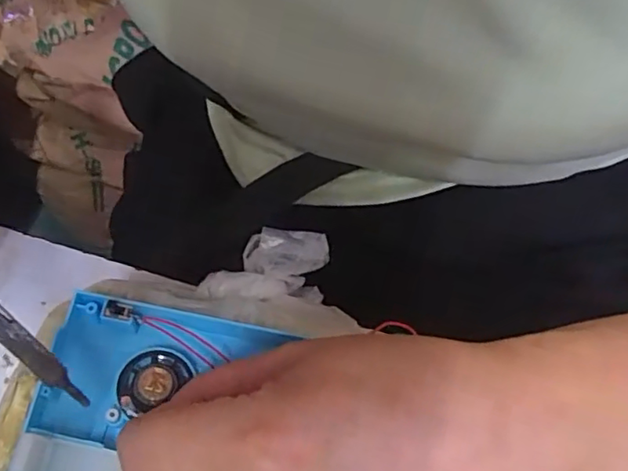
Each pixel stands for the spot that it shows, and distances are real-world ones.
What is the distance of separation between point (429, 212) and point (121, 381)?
20.1 centimetres

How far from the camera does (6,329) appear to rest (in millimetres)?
162

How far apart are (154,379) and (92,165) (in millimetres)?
830

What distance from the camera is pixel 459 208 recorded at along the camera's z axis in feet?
1.115

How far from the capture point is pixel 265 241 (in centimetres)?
22.6

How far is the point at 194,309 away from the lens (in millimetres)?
221

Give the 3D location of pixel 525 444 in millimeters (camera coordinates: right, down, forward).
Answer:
(51, 53, 151)

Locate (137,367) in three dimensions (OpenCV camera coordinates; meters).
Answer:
(-0.067, 0.050, 0.206)

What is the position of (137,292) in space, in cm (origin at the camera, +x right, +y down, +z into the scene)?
(-7.1, 2.3, 22.3)

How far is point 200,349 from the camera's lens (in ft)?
0.696

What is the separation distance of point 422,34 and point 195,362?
0.135 m

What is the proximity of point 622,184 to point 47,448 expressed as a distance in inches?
12.55

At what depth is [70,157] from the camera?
0.913m

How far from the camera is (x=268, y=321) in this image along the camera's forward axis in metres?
0.222

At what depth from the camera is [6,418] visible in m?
0.183

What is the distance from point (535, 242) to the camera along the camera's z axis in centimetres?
34.1
